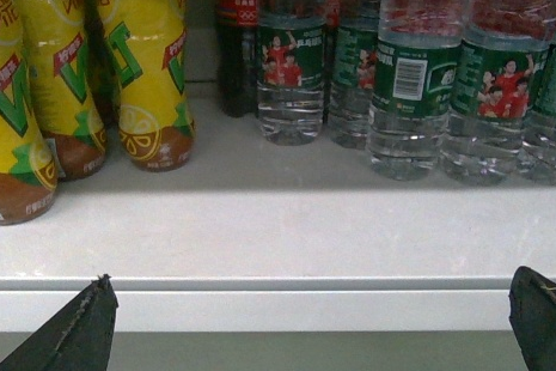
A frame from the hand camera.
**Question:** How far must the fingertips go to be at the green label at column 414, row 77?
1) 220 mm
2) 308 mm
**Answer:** 2

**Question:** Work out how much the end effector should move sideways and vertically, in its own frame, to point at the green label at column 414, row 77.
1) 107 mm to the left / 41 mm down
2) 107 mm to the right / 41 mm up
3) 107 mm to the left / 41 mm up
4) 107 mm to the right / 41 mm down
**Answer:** 4

